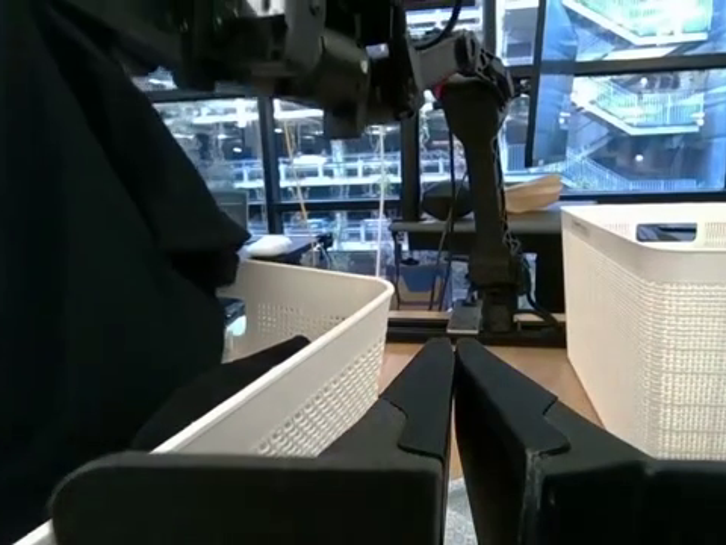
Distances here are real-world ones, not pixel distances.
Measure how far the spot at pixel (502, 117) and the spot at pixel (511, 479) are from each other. 600 mm.
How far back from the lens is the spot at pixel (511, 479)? 61 mm.
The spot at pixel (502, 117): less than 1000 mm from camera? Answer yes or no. Yes.
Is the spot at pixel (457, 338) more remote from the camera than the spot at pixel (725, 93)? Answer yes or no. No.
